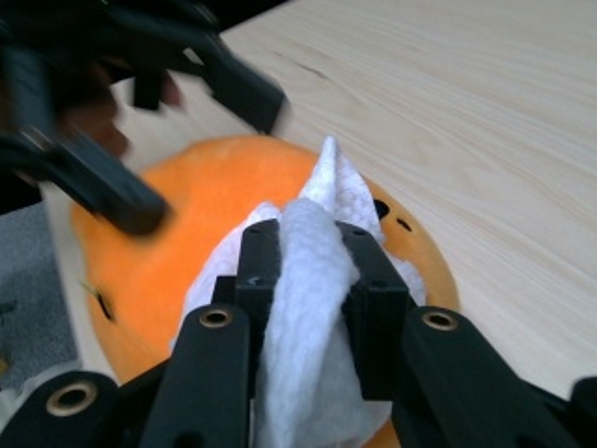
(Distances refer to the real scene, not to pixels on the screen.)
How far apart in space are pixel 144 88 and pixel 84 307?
0.137 meters

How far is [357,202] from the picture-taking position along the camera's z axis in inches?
4.89

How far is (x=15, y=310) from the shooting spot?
1132 millimetres

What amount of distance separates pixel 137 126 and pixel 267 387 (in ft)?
1.180

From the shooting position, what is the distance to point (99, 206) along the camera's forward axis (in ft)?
0.359

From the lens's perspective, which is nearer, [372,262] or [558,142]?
[372,262]

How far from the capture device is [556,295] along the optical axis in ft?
0.632

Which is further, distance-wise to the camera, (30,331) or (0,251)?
(0,251)

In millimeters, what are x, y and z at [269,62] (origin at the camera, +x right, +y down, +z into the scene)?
(-30, -165, 412)

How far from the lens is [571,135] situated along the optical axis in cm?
26.2

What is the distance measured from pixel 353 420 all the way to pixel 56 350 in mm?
1186

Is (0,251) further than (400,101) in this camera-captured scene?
Yes

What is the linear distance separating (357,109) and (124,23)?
0.201 meters

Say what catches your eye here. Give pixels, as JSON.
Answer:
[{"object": "wipe", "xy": [334, 187]}]

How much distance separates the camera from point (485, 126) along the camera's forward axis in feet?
0.928

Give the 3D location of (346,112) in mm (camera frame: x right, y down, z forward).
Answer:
(37, -88, 325)

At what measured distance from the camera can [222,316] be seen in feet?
0.230

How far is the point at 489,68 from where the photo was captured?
0.330 metres
